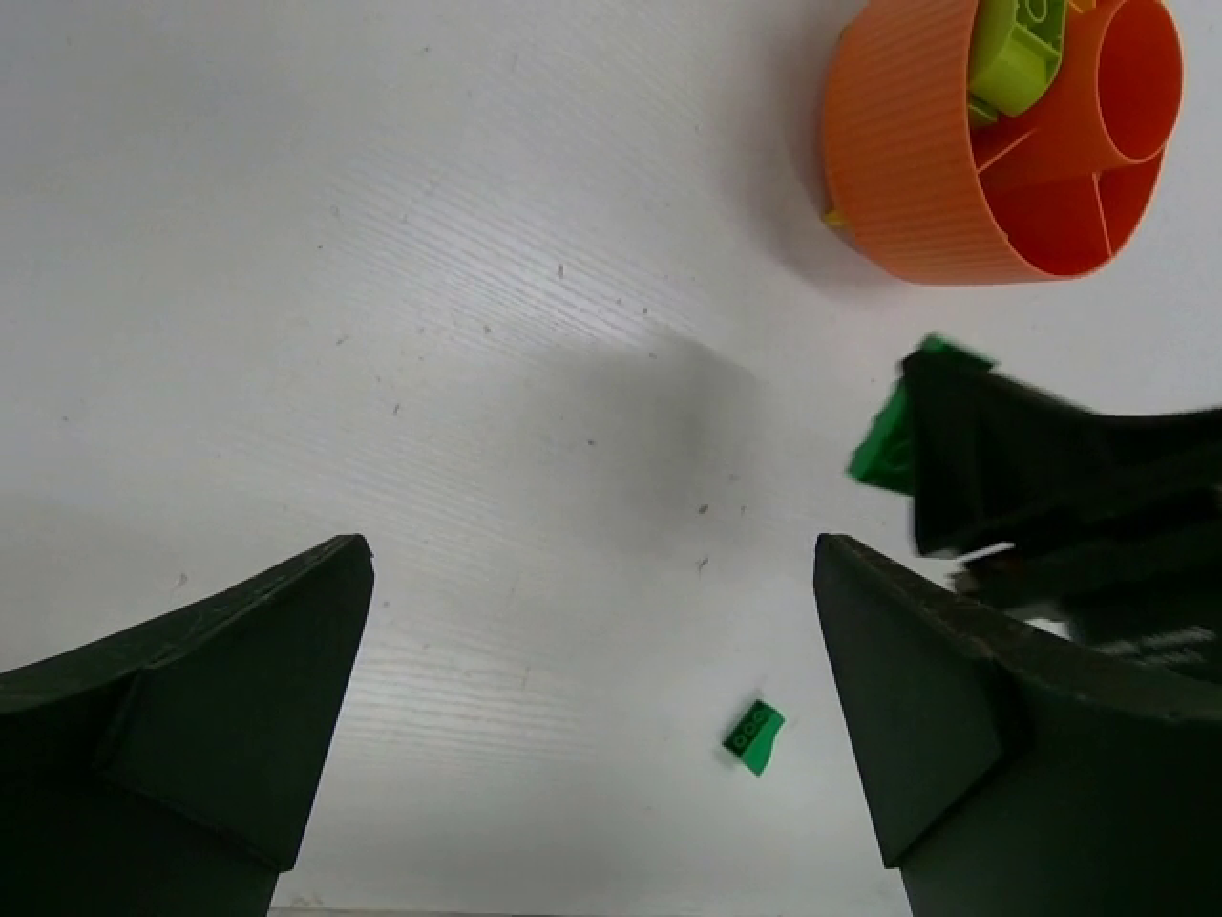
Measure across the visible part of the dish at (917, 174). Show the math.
True size ≈ 15.9 cm
Edge pixels: (823, 142), (1167, 142)
Size in the image = 1167 - 823 = 344 px
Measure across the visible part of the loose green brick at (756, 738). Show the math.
True size ≈ 3.2 cm
Edge pixels: (739, 760), (778, 711)
Size in the image = √((778 - 739)² + (760 - 711)²) = 63 px
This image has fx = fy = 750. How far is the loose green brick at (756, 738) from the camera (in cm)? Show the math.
Depth = focal length · true size / size in the image = 750 · 3.2 / 63 = 38.1 cm
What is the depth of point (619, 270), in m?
0.325
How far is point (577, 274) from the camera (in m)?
0.315
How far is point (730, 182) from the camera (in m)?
0.347
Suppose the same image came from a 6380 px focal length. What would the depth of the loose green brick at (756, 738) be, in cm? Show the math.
Depth = focal length · true size / size in the image = 6380 · 3.2 / 63 = 324.1 cm
